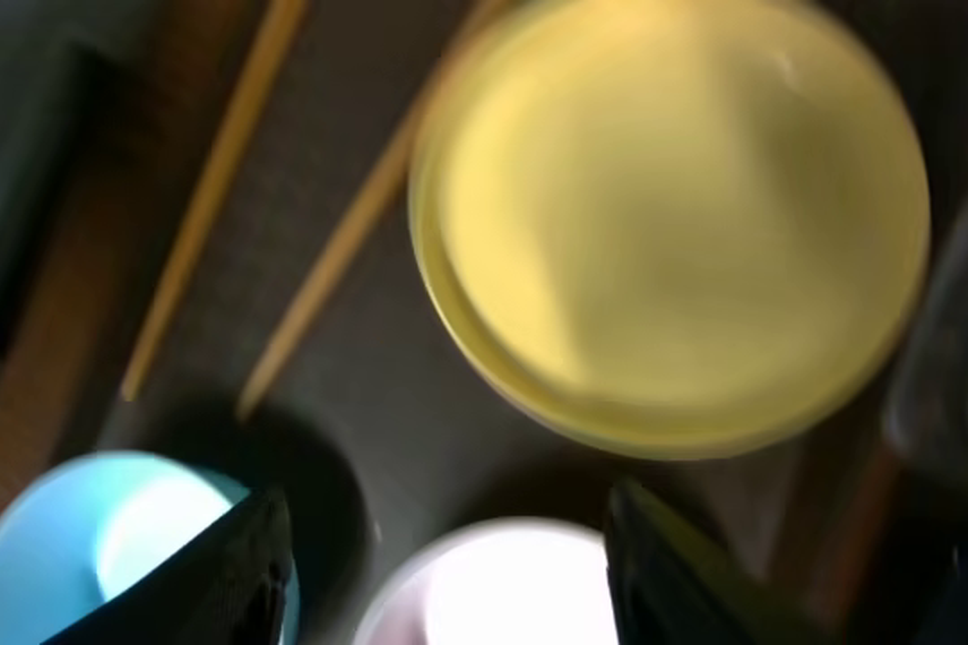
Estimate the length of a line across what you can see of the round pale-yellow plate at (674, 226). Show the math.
Actual span ≈ 18.7 cm
Edge pixels: (411, 230), (929, 230)
Span in the image = 929 - 411 = 518 px
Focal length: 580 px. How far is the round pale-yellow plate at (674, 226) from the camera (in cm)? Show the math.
Distance from the camera = focal length * actual span / span in the image = 580 * 18.7 / 518 = 20.9 cm
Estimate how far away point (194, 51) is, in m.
0.279
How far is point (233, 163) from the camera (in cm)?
26.5
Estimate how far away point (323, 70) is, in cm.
26.6
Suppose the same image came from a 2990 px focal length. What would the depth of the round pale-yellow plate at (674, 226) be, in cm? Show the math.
Distance from the camera = focal length * actual span / span in the image = 2990 * 18.7 / 518 = 107.9 cm
